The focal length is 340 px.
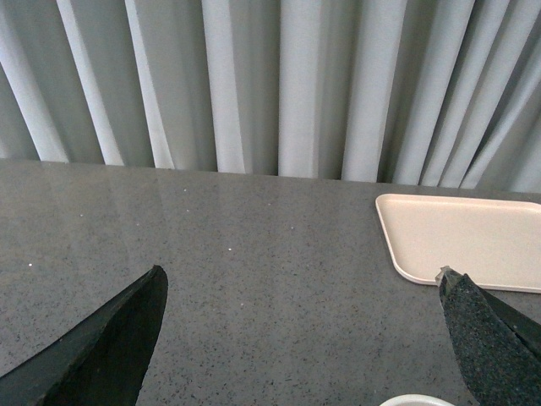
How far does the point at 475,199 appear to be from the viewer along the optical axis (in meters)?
0.598

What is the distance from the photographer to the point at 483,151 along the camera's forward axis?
608 mm

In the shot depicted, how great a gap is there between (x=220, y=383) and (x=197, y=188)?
0.400 metres

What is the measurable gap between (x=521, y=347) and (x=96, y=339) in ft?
0.289

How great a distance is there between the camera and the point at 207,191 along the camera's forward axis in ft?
2.080

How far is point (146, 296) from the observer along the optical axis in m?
0.085

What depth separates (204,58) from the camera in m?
0.607

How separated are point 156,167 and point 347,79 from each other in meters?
0.425

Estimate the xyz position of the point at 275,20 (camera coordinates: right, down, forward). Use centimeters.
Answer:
(0.9, -31.5, 56.4)

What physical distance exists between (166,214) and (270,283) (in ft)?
0.784

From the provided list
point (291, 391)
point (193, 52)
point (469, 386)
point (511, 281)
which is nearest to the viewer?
point (469, 386)

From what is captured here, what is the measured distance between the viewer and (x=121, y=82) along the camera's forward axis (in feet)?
2.110

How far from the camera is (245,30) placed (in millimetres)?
556

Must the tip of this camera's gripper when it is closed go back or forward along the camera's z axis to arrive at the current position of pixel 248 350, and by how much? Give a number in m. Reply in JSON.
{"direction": "forward", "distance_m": 0.243}

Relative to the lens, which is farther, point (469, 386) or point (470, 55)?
point (470, 55)

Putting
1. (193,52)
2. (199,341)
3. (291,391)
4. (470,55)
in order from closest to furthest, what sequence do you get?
(291,391), (199,341), (470,55), (193,52)

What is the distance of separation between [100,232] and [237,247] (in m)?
0.223

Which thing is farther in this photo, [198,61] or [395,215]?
[198,61]

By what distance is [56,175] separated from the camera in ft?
2.266

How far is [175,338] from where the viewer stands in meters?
0.355

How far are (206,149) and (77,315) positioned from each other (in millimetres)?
425

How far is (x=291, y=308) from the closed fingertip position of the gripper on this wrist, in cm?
30.7

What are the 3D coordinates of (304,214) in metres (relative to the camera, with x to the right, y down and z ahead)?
(0.059, 0.011, 0.569)

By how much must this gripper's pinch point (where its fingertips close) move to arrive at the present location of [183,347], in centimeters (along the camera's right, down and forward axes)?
(-9.7, 12.2, 24.5)

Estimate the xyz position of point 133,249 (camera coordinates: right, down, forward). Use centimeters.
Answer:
(-19.7, 6.0, 48.4)

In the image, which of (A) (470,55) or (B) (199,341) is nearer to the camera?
(B) (199,341)

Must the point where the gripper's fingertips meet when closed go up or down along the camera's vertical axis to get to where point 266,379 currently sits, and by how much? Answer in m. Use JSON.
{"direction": "down", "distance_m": 0.141}
